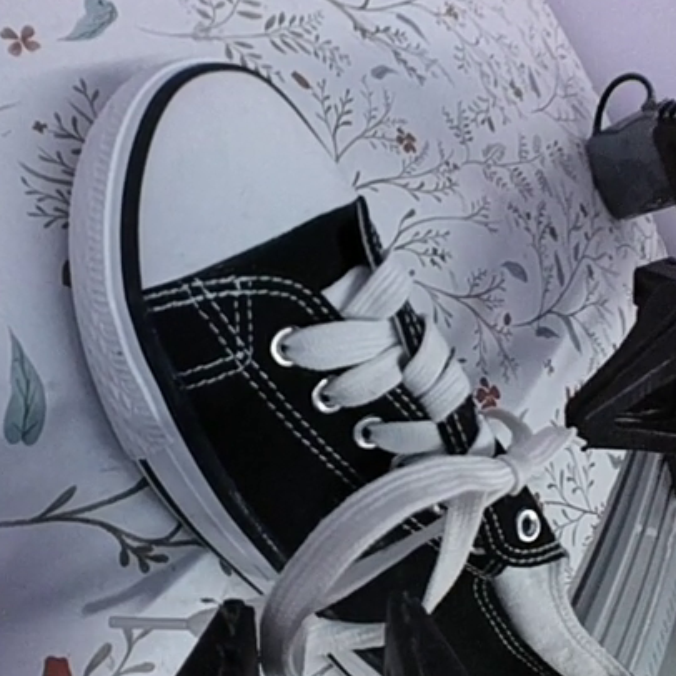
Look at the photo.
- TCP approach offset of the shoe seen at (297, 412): 5.0 cm
